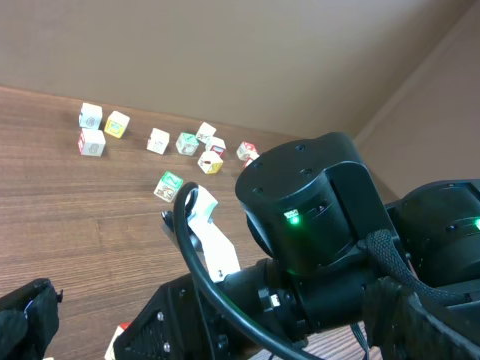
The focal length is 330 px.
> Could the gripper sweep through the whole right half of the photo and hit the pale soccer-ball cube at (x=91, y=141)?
no
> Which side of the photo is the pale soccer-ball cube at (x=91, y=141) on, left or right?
left
